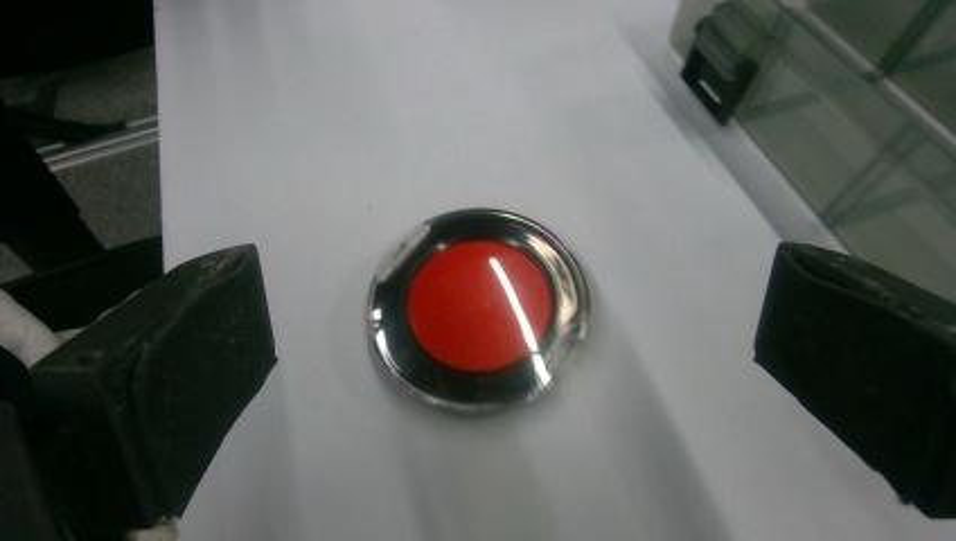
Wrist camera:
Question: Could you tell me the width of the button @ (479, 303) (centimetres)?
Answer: Around 6.1 cm, I'd say.

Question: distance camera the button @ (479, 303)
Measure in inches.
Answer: Roughly 5.4 in from the viewpoint.

